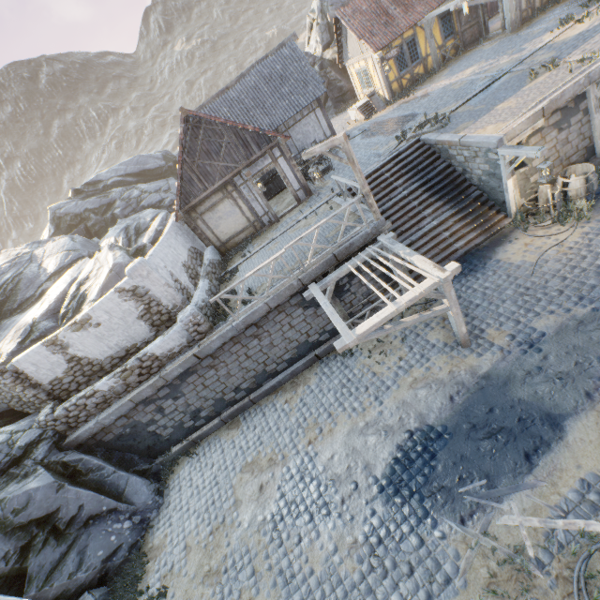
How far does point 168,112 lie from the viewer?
70.9 m

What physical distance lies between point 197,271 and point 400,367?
9230 millimetres

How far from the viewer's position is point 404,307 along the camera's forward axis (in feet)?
24.6

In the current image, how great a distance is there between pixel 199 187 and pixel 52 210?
21.7 metres

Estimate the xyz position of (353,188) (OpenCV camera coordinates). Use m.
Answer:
(1.94, -4.00, 10.79)

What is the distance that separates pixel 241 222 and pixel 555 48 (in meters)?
15.1

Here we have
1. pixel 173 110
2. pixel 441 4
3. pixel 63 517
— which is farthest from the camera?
pixel 173 110

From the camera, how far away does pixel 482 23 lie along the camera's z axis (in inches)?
707

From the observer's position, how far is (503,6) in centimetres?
1644

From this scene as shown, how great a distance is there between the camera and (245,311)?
10391 millimetres

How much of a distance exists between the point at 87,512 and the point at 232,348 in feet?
23.0

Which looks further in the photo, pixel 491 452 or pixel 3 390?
pixel 3 390

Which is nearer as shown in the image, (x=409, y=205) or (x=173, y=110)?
(x=409, y=205)

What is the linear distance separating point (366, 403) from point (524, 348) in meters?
4.66

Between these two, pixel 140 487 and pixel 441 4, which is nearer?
pixel 140 487

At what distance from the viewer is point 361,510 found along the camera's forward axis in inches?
297

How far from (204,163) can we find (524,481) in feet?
48.5

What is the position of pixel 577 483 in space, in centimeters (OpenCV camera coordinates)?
(549, 362, 593)

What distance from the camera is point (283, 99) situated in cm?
1731

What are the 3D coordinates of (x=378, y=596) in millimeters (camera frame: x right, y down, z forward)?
(1642, 6224, 6293)

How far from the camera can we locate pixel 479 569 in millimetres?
5816

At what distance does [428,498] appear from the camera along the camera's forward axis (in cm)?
699

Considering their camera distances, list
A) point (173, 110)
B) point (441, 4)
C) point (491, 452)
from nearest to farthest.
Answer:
point (491, 452), point (441, 4), point (173, 110)
